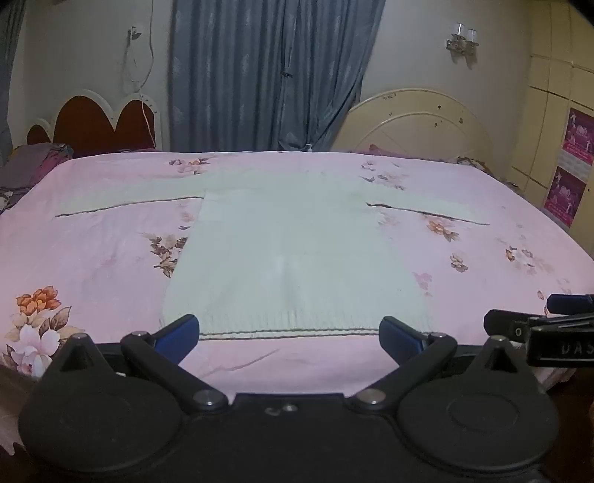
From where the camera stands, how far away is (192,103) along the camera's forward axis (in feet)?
5.339

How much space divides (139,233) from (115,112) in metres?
1.812

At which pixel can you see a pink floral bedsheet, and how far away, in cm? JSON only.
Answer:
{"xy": [93, 253], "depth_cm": 39.0}

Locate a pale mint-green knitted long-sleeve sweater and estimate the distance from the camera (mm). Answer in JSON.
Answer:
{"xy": [290, 238], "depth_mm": 469}

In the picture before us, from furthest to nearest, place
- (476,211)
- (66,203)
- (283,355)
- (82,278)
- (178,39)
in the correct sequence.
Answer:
(178,39)
(476,211)
(66,203)
(82,278)
(283,355)

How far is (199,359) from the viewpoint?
0.267m

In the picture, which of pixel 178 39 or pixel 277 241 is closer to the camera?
pixel 277 241

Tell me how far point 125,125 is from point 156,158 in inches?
52.30

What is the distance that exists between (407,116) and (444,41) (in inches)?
32.37

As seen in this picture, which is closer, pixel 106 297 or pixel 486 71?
pixel 106 297

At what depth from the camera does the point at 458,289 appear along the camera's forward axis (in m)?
0.384

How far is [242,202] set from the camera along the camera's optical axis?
56.8 cm

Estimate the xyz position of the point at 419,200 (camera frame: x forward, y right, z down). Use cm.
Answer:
(66.6, 35.0, -13.6)

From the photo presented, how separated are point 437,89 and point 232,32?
5.351ft

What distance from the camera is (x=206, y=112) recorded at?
5.527 ft

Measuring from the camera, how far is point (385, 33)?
1.467 metres

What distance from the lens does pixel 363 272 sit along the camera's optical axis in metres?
0.401

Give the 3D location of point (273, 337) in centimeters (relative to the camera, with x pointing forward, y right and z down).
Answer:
(29.9, -1.7, 9.7)

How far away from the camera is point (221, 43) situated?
4.640ft
